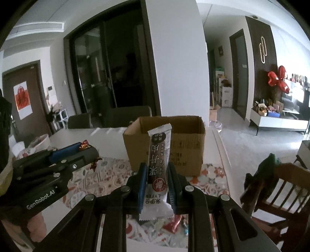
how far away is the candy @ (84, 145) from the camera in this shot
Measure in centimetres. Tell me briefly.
Looks like 14.6 centimeters.

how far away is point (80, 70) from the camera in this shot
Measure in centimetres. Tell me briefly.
Looks like 148.9 centimeters.

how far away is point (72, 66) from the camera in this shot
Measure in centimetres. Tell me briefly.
Looks like 142.9 centimeters.

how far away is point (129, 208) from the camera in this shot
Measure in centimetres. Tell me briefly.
Looks like 6.1 centimeters.

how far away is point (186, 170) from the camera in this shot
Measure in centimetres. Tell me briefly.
Looks like 34.0 centimeters.

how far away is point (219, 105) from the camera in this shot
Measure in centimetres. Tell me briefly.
Looks like 307.9 centimeters.

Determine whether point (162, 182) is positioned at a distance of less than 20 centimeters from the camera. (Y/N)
Y

